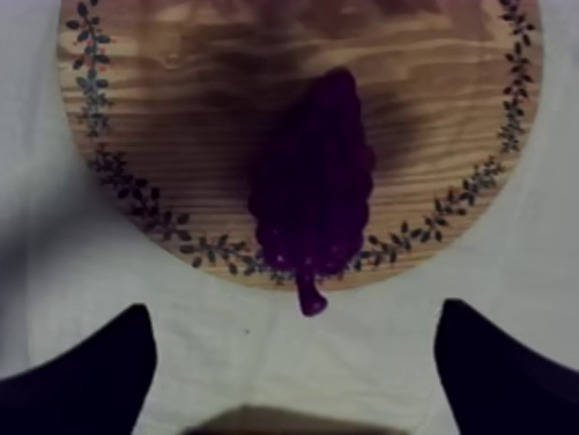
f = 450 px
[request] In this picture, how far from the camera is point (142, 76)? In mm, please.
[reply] 229 millimeters.
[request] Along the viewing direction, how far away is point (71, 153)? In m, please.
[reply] 0.239 meters.
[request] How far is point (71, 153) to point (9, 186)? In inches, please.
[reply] 1.9 inches.
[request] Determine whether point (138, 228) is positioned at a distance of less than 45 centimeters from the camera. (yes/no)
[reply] Yes.
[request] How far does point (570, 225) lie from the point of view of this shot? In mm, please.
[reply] 314 millimeters.
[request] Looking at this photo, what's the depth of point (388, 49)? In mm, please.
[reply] 248 millimeters.
